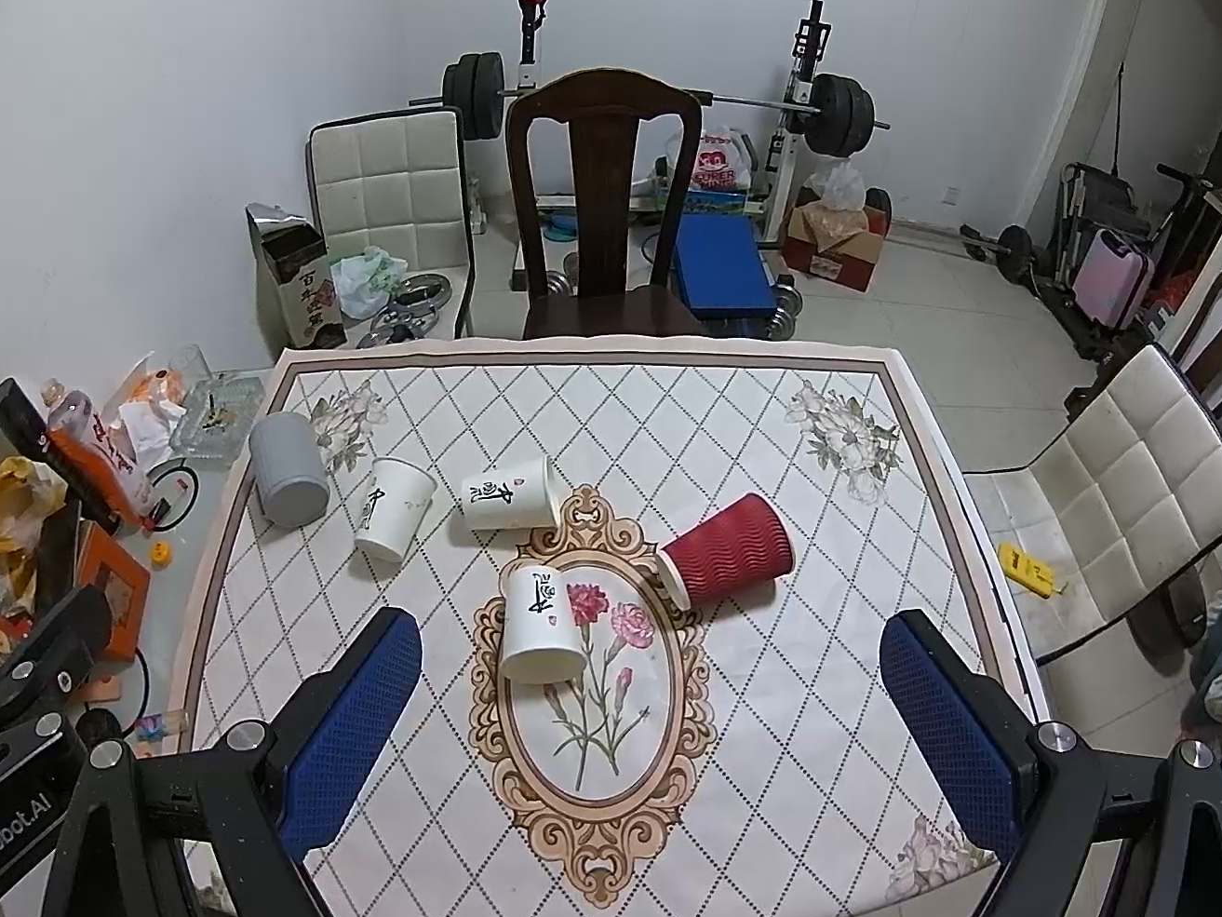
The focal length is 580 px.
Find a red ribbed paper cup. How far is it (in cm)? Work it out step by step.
Pixel: (744, 548)
Endpoints: (665, 585), (783, 526)
Size in pixels = √((783 - 665)² + (585 - 526)²) = 132 px
True size ≈ 11.8 cm
Depth = focal length × true size / size in pixels = 580 × 11.8 / 132 = 51.8 cm
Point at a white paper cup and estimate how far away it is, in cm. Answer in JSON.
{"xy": [542, 636], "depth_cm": 43.9}
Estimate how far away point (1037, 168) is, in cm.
223.6
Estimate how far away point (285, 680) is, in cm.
44.3
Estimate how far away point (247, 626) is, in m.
0.47
